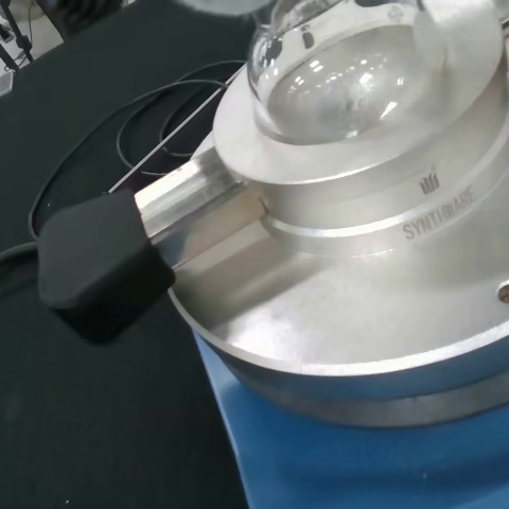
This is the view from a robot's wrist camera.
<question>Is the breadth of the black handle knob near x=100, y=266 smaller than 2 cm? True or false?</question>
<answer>False.</answer>
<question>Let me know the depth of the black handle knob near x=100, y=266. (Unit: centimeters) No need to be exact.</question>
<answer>Approximately 16 cm.</answer>
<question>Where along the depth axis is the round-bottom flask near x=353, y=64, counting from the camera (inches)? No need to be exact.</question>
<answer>About 6 in.</answer>
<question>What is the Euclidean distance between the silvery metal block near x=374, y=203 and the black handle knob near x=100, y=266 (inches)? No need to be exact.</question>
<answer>The distance is about 3 in.</answer>
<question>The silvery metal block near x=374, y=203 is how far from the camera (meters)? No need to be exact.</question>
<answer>0.15 m.</answer>
